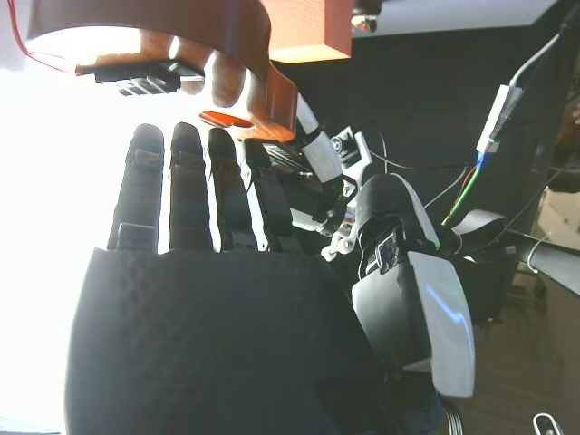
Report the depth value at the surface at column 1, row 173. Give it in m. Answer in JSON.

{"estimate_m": 0.363}

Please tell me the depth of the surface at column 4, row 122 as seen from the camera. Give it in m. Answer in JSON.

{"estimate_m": 0.355}

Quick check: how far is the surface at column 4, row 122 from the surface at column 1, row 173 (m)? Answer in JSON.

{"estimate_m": 0.062}

